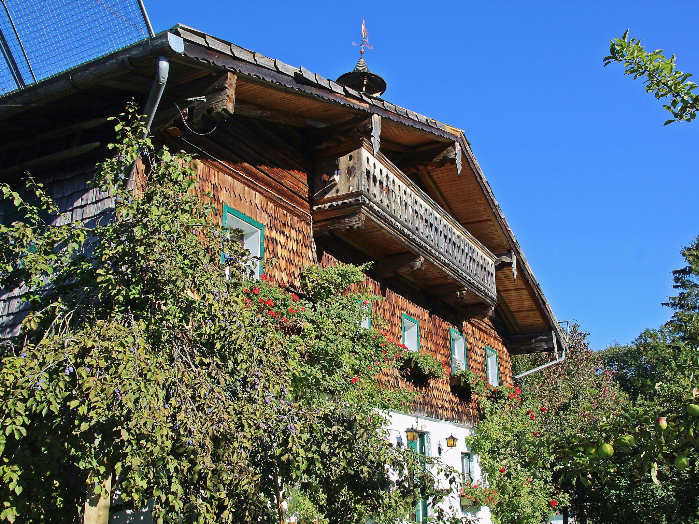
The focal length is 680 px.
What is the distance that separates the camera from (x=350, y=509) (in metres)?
5.72

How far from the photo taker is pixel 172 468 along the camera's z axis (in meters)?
4.16

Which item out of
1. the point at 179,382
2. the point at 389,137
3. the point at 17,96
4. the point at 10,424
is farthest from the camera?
the point at 389,137

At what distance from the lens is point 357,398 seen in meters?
8.35

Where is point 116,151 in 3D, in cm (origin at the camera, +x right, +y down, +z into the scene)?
(-243, -115, 709)

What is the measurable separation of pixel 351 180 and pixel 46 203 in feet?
17.4

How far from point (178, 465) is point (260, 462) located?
105cm

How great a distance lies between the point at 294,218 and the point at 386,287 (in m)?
2.85

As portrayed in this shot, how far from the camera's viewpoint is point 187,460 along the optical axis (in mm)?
4453

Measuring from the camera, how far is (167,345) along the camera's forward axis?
5.08 meters

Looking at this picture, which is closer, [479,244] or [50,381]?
[50,381]

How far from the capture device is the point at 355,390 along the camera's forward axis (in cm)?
845

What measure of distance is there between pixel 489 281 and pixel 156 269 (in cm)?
1100

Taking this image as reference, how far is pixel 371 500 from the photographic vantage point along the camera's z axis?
562 cm

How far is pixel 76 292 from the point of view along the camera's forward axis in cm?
569

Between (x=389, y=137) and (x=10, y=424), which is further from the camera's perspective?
(x=389, y=137)

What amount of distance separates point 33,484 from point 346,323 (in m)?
5.06

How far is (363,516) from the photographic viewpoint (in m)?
5.88

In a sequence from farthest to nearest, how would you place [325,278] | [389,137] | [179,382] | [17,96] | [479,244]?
[479,244]
[389,137]
[325,278]
[17,96]
[179,382]

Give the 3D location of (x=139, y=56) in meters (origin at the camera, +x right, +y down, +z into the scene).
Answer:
(-2.01, -1.96, 6.48)

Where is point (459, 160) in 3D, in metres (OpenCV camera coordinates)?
(2.09, -1.94, 12.89)

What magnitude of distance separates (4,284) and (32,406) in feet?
5.36

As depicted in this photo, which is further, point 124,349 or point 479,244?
point 479,244
